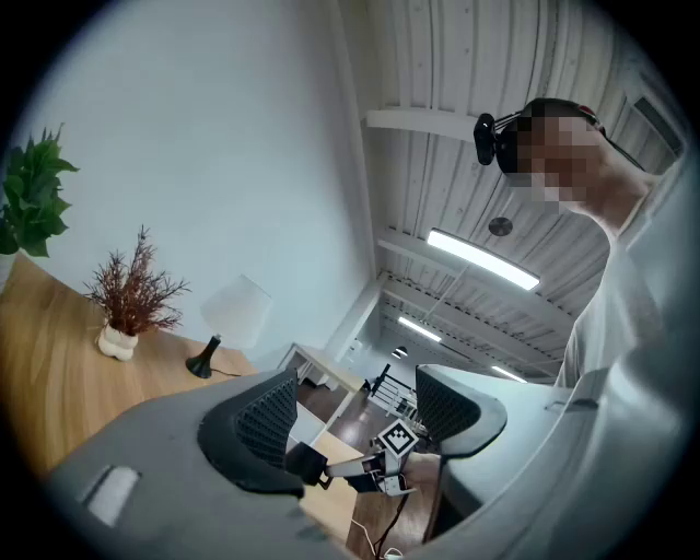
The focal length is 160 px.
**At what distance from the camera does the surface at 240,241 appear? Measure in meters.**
Roughly 0.931 m.

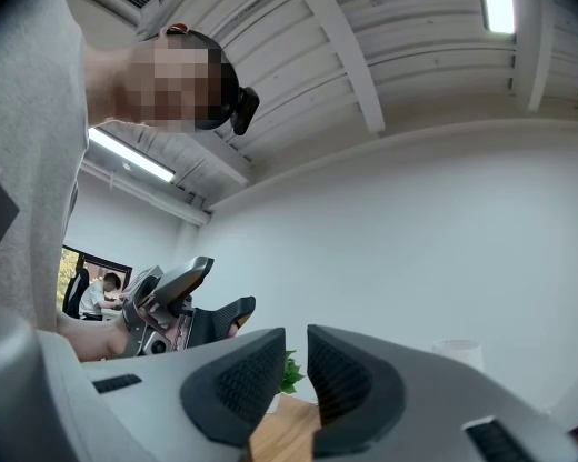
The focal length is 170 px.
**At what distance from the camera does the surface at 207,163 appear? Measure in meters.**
Roughly 2.257 m.

